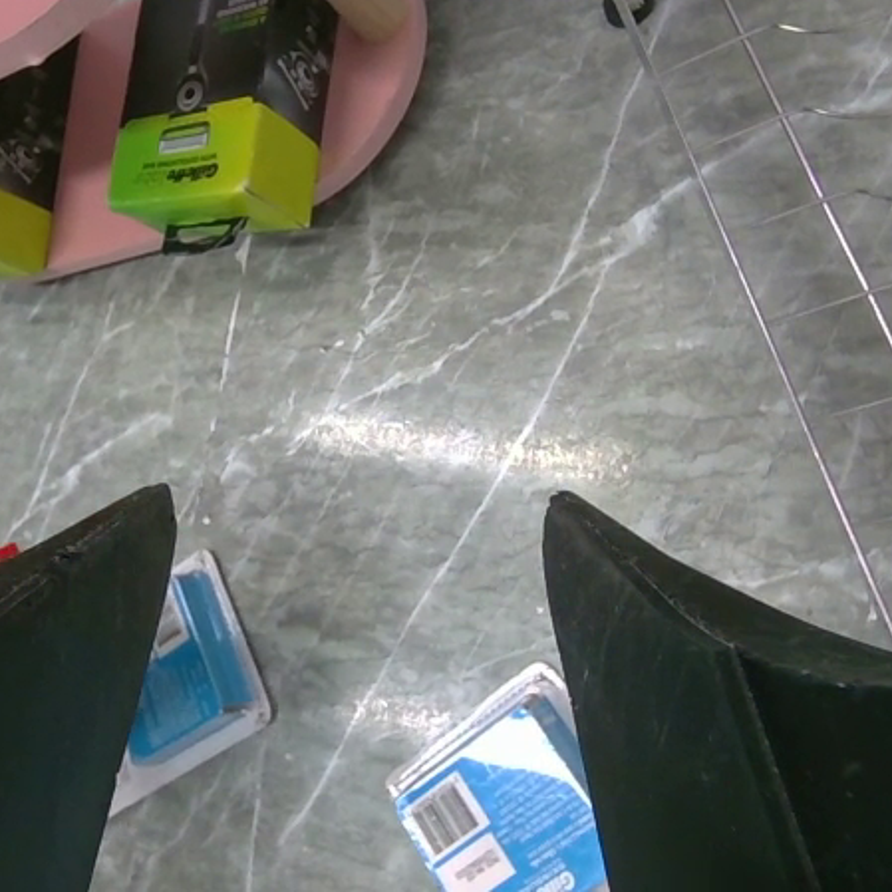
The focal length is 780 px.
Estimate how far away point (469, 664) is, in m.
0.363
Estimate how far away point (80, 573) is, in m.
0.106
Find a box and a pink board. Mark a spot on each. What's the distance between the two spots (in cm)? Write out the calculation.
Box: at (217, 148), depth ≈ 38.2 cm
Pink board: at (376, 76), depth ≈ 40.8 cm
Offset across the image ≈ 9.1 cm
Depth offset = 40.8 - 38.2 = 2.6 cm
Total distance = √(offset across the image² + depth offset²) = √(9.1² + 2.6²) = 9.5 cm
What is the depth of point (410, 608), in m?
0.383
